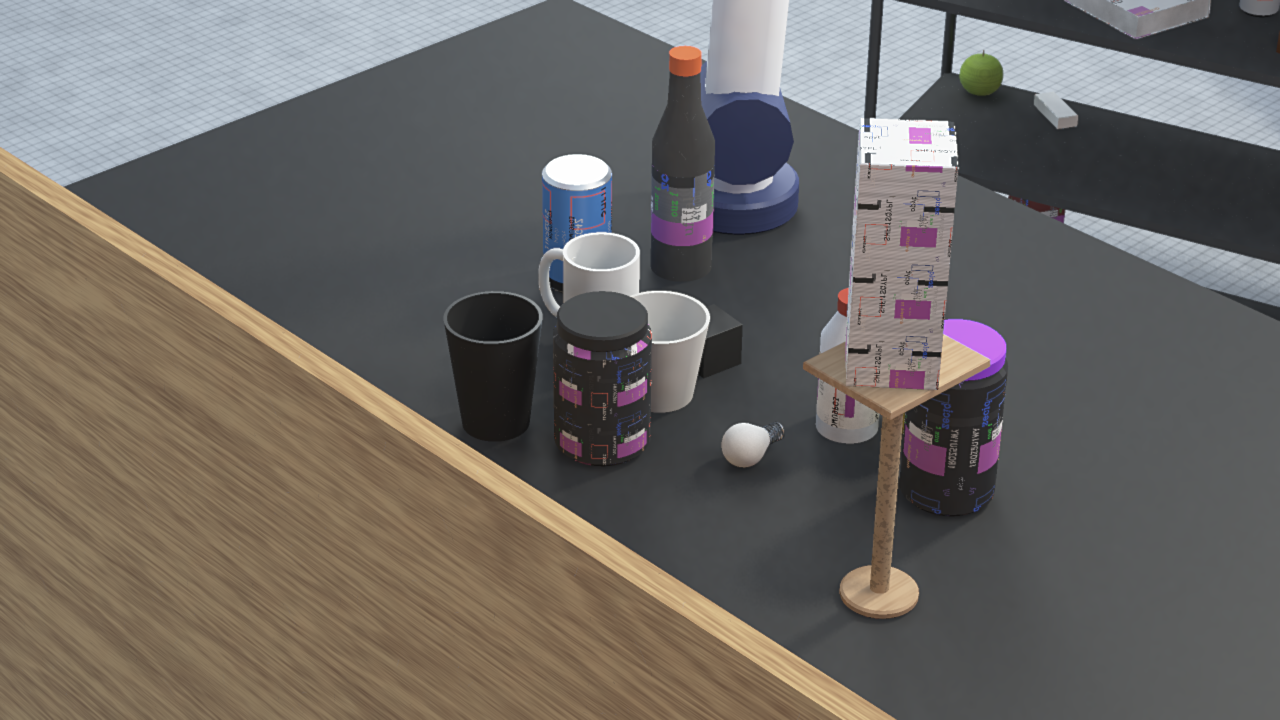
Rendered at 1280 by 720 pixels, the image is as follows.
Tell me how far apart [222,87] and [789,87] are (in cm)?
100.5

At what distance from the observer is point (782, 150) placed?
242.6cm

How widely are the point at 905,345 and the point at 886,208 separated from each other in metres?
0.116

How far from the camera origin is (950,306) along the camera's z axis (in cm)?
235.5

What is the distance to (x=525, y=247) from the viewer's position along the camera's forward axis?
244.2 centimetres

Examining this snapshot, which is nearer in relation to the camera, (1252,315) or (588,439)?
(588,439)

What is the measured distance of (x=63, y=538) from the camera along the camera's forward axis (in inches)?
74.95

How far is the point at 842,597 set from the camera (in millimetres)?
1970

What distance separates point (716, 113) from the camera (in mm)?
2398

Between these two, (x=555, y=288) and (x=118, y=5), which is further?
(x=118, y=5)

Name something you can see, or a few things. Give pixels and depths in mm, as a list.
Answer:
- box (900, 252): 1761 mm
- cup (494, 361): 2100 mm

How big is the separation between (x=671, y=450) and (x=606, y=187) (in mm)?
299

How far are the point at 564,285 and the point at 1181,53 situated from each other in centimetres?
135.9

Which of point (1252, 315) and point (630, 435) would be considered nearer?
point (630, 435)

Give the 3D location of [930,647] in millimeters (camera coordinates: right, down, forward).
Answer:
(228, 226, 1926)

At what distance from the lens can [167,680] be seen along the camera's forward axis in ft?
6.106

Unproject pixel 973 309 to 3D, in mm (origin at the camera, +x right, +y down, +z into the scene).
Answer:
(319, -48, 2351)

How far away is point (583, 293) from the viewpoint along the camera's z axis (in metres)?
2.114
